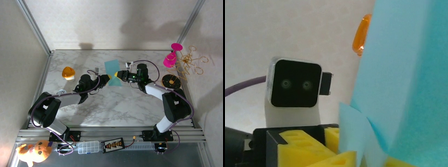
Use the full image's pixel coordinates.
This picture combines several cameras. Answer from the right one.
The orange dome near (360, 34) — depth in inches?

17

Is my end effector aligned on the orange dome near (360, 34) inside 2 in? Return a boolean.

true

